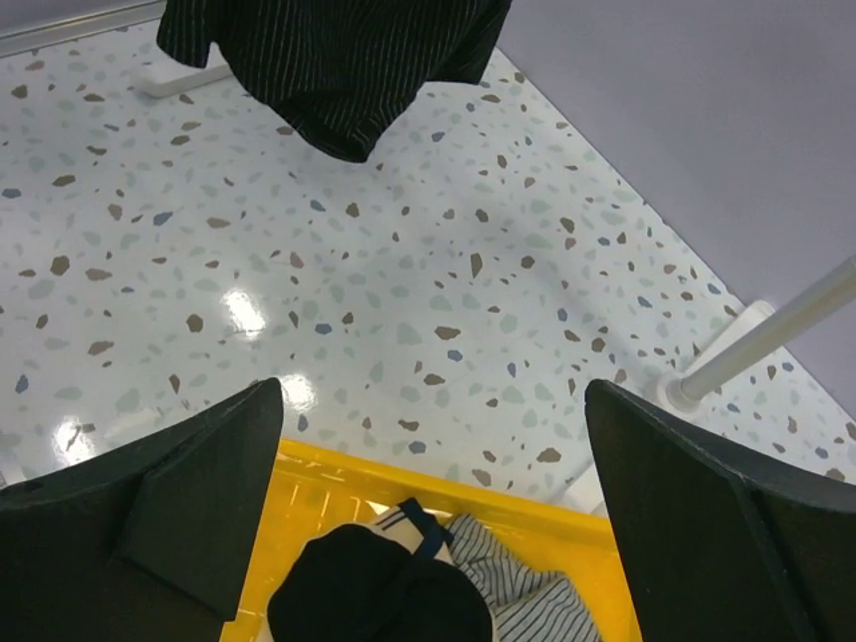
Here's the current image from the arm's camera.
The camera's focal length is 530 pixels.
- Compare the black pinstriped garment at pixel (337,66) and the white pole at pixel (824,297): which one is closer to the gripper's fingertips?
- The black pinstriped garment
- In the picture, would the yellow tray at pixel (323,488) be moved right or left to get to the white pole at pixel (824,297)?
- Right
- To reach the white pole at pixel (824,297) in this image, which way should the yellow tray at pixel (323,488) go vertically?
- Up
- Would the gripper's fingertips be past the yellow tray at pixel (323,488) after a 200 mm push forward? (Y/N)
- Y
